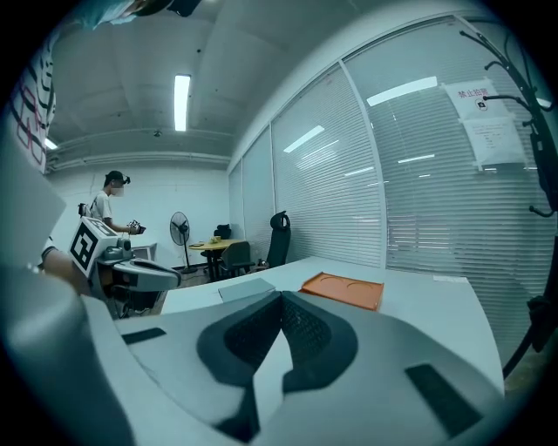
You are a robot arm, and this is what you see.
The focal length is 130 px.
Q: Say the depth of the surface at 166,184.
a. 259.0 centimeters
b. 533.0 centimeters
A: a.
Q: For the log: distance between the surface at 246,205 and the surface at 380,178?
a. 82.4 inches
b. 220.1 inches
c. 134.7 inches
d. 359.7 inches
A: a.
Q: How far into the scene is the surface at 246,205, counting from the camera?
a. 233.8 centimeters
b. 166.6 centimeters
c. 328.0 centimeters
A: a.
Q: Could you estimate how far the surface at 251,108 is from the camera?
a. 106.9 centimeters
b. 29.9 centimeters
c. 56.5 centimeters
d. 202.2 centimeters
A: d.
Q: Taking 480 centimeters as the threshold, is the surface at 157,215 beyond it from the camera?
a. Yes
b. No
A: b.
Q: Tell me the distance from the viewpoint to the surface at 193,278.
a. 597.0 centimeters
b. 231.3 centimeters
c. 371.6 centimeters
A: b.
